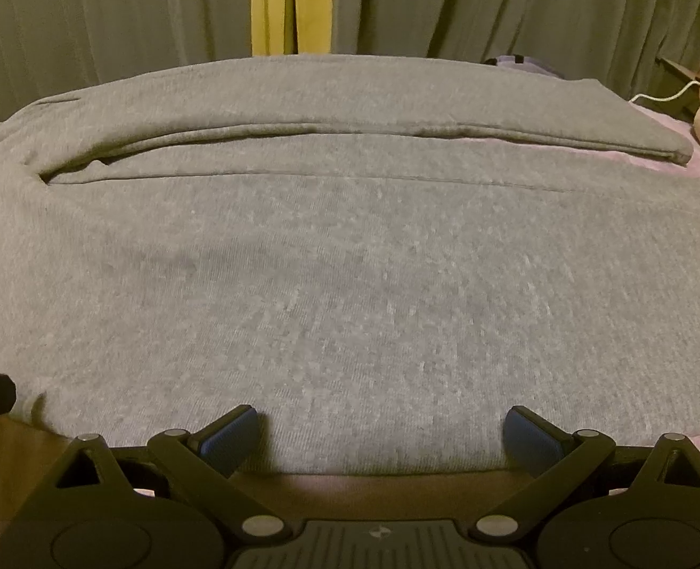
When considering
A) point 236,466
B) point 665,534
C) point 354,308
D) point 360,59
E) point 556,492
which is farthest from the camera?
point 360,59

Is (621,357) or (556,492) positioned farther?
(621,357)

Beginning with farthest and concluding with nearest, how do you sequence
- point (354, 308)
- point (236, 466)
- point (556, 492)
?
point (354, 308) → point (236, 466) → point (556, 492)

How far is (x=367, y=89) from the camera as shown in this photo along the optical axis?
303 mm

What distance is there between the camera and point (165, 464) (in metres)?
0.071

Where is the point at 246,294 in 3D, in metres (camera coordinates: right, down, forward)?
(-0.046, 0.004, 0.170)

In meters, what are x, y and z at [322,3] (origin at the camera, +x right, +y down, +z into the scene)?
(-0.094, -0.780, 0.883)

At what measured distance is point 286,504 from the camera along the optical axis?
0.346ft

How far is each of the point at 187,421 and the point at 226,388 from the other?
0.066ft

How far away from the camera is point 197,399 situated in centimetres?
13.7

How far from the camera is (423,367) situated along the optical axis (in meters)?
0.147

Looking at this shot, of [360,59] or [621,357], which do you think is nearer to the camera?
[621,357]

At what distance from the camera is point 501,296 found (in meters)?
0.166

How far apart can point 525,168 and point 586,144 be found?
0.094 m

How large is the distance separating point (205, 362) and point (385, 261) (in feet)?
0.297

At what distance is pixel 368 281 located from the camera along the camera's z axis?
173 millimetres

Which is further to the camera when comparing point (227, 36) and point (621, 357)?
point (227, 36)

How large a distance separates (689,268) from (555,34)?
47.28 inches

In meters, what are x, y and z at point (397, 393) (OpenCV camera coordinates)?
(0.017, 0.040, 0.140)

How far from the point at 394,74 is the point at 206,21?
0.922 m

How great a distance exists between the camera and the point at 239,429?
107 millimetres

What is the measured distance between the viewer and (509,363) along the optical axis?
0.479ft

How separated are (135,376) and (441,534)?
0.140 meters
